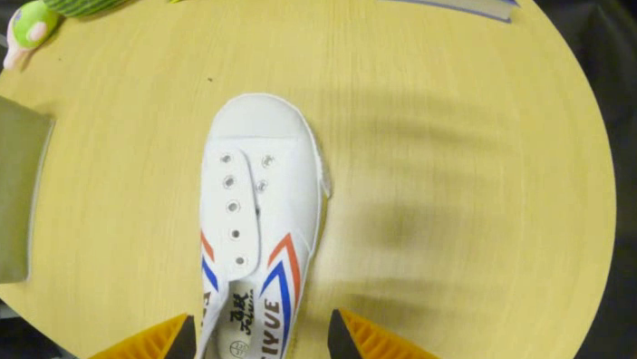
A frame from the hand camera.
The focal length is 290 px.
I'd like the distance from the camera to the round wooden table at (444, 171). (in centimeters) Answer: I'd say 22.6 cm.
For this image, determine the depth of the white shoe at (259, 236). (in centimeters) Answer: It's roughly 17.2 cm from the lens.
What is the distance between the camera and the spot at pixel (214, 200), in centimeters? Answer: Approximately 17.6 cm.
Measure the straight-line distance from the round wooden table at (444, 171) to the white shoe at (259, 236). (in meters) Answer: It comes to 0.158 m.
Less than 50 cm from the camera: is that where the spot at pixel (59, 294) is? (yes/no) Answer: yes
